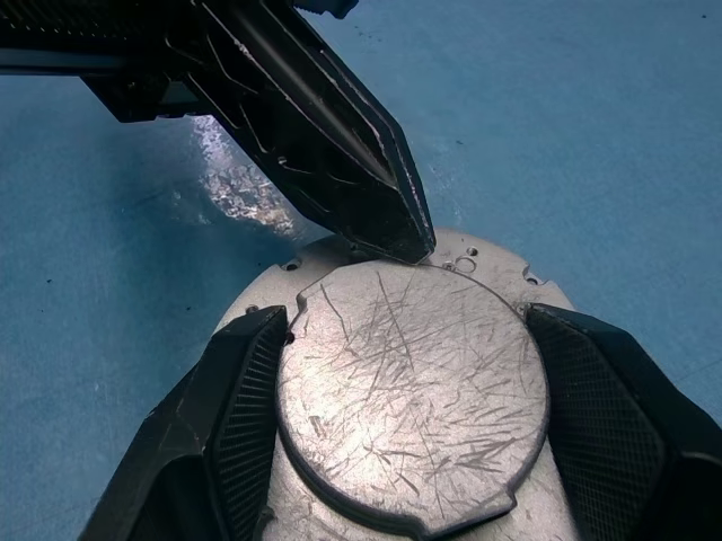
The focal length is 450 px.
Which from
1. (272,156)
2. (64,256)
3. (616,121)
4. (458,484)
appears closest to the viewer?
(458,484)

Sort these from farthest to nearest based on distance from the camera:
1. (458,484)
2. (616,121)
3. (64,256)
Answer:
(616,121) > (64,256) > (458,484)

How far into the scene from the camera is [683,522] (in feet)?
0.197

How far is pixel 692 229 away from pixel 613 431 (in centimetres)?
14.8

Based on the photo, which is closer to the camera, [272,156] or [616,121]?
[272,156]

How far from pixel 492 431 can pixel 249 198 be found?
0.425ft

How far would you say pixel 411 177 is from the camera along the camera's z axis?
0.327ft

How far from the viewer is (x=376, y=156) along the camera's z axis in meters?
0.093

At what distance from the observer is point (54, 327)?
0.471 feet

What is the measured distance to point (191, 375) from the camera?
73 mm

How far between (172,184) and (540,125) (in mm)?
167

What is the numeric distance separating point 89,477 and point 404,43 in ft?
0.777

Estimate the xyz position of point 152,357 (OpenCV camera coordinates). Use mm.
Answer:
(-64, 27, 139)

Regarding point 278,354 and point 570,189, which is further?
point 570,189

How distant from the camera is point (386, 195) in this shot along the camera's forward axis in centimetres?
9.4

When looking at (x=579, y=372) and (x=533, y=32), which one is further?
(x=533, y=32)

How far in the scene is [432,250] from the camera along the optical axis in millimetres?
103

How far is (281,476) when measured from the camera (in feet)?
0.266

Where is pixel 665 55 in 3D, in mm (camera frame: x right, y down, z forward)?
(161, -113, 231)

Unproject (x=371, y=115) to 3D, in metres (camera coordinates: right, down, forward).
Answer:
(0.003, -0.034, 0.097)

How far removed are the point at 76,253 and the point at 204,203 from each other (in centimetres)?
4.9

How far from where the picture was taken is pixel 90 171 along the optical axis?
18.2 centimetres

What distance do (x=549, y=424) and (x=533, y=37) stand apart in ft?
0.740
